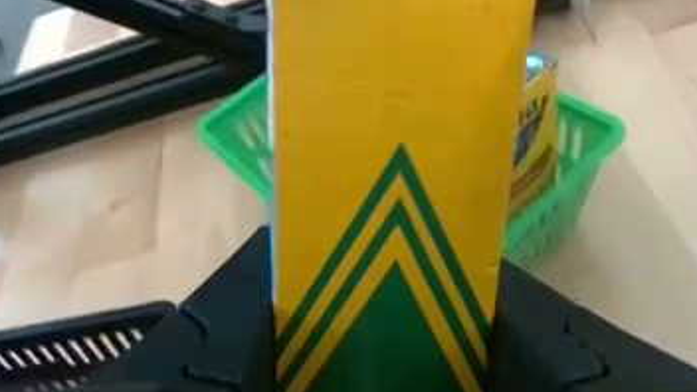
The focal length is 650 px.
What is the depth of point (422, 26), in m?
0.07
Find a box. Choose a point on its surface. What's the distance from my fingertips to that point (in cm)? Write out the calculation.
Where the fingertips would meet: pixel (364, 255), depth ≈ 10.9 cm
Box: pixel (400, 198), depth ≈ 7.1 cm
Forward = object depth − fingertip depth = 7.1 − 10.9 = -3.8 cm
Right of the fingertips ≈ 0.0 cm
Down from the fingertips ≈ -1.3 cm
Distance = √(forward² + right² + down²) = √((-3.8)² + 0.0² + (-1.3)²) = 4.0 cm
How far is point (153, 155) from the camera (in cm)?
39.0
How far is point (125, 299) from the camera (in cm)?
31.9
